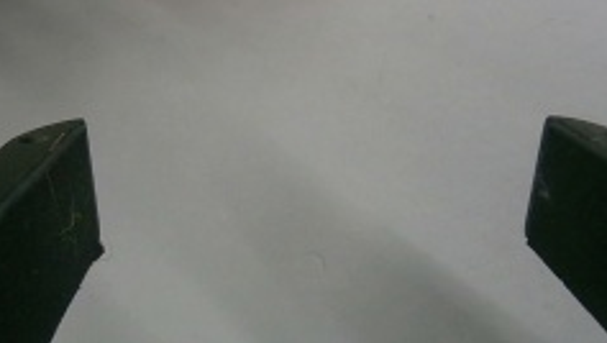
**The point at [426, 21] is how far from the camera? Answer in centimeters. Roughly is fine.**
About 18 centimeters.

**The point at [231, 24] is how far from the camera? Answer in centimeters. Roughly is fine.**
About 20 centimeters.

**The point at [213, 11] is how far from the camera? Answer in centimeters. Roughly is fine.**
About 20 centimeters.

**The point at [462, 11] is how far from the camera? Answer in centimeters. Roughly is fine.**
About 18 centimeters.

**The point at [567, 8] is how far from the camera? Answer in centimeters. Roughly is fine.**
About 17 centimeters.

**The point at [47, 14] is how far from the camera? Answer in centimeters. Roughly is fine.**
About 22 centimeters.

